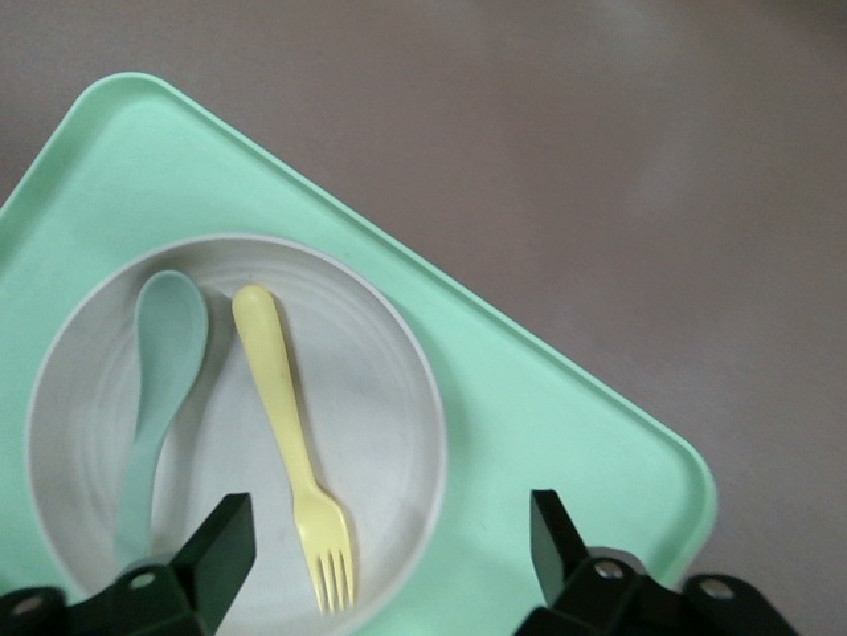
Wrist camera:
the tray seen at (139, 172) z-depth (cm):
27
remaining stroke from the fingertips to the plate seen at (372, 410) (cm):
10
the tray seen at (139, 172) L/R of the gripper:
left
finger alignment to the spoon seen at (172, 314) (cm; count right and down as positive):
[-11, -5]
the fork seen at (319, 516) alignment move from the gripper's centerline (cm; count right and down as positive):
[-4, +5]
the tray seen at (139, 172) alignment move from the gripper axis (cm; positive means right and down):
[-14, -12]
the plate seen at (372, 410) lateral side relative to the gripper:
left
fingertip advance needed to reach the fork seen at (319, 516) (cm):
9
